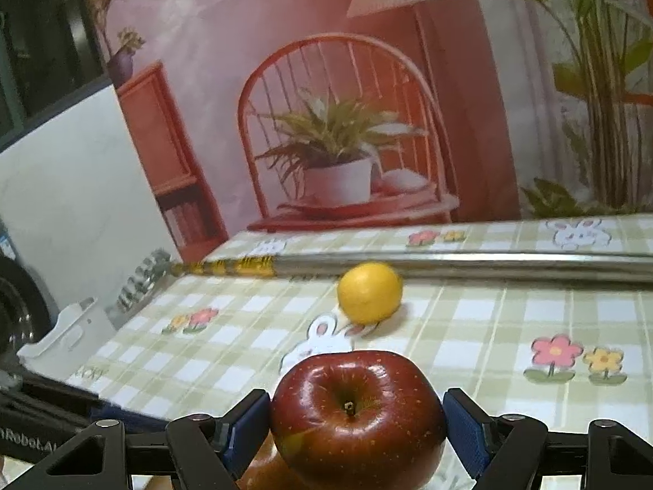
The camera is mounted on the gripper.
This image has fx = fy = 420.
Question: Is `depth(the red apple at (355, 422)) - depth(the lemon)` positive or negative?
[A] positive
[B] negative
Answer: B

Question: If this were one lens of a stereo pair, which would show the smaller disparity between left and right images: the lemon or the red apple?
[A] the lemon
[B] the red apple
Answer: A

